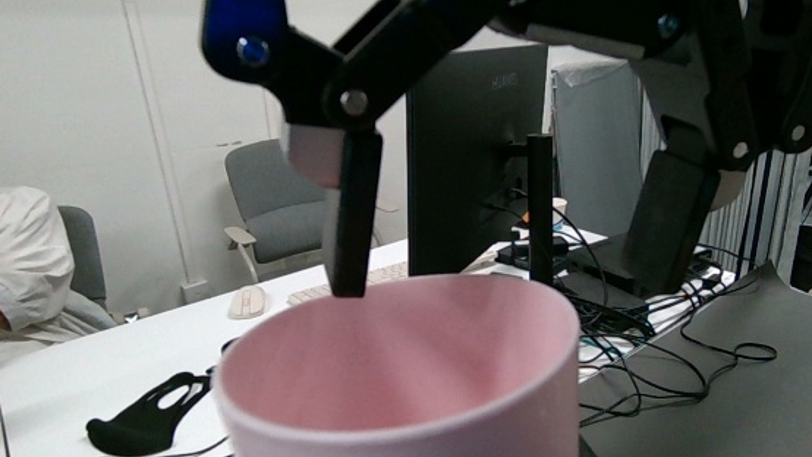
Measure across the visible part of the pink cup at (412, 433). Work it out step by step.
True size ≈ 6.3 cm
Opposite edges: (230, 433), (576, 433)
Apparent size = 576 - 230 = 346 px
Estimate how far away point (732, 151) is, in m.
0.17
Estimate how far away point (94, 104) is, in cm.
181.8
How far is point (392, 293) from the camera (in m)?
0.15
